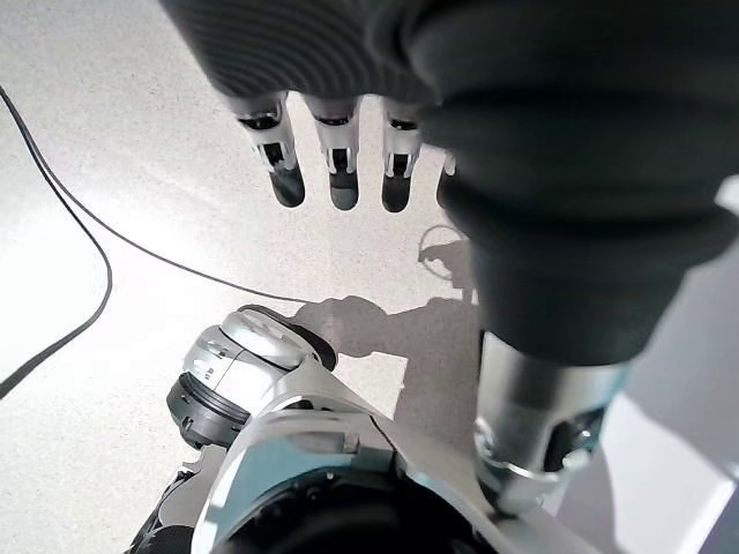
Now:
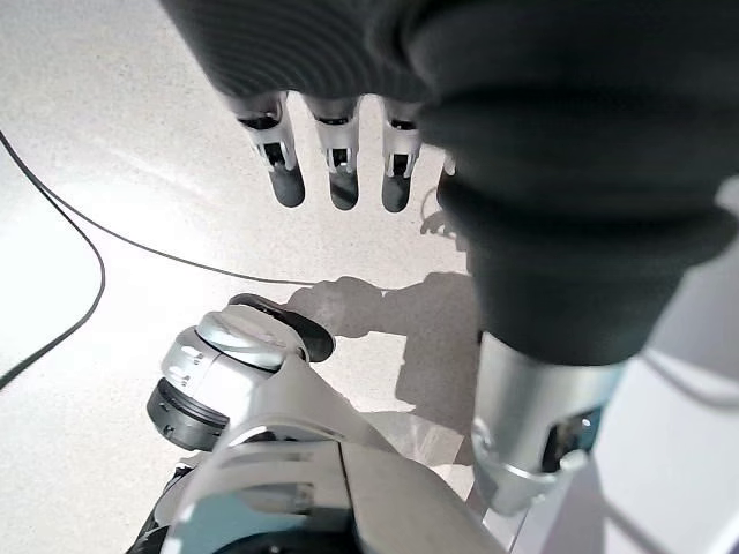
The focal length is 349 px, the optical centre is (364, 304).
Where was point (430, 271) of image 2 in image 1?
[432, 294]
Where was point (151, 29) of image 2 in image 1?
[184, 55]
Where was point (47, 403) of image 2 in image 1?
[46, 405]
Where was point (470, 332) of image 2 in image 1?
[471, 354]
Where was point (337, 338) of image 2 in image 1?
[340, 355]
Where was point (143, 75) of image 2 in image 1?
[173, 96]
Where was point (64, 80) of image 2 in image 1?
[97, 95]
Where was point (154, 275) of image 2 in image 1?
[165, 282]
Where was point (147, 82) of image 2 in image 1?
[175, 102]
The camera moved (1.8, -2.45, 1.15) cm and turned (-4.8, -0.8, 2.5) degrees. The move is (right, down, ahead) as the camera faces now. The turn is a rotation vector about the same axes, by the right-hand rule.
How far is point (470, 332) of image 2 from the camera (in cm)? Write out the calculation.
Match in image 1: (471, 354)
Lens distortion: small
Without the rotation = (471, 354) rotated by (4.8, 0.8, -2.5) degrees = (477, 320)
Parallax in y = 320 - 332 = -12 px
Pixels from centre = 320 - 304 = 16 px
Depth = (focal length * move down - pixels from centre * move ahead) / parallax = (349 * (-2.45) - 16 * 1.15) / (-12) = (-855.05 - 18.4) / (-12) = -873.45 / (-12) = 72.8 cm
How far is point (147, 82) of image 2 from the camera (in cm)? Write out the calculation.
Match in image 1: (175, 102)
Lens distortion: small
Without the rotation = (175, 102) rotated by (4.8, 0.8, -2.5) degrees = (162, 72)
Parallax in x = 162 - 147 = 15 px
Pixels from centre = 162 - 364 = -202 px
Depth = (focal length * move right - pixels from centre * move ahead) / parallax = (349 * 1.8 - (-202) * 1.15) / 15 = (628.2 - (-232.3)) / 15 = 860.5 / 15 = 57.4 cm
